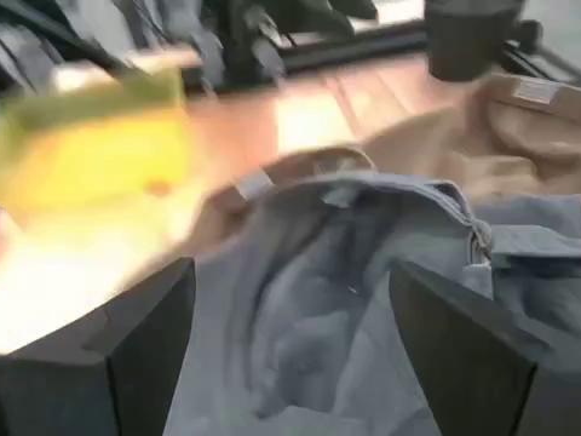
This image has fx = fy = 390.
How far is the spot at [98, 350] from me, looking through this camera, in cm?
5.7 centimetres, roughly.
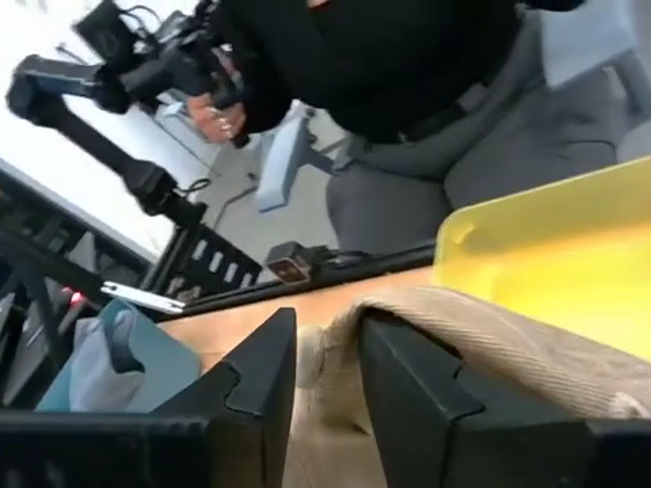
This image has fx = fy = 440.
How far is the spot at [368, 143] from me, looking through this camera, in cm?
85.9 centimetres, roughly.
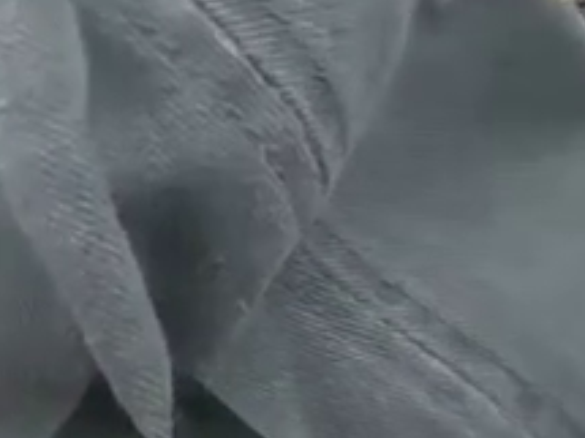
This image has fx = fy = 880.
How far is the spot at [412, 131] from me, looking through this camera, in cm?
12.1 centimetres, roughly.
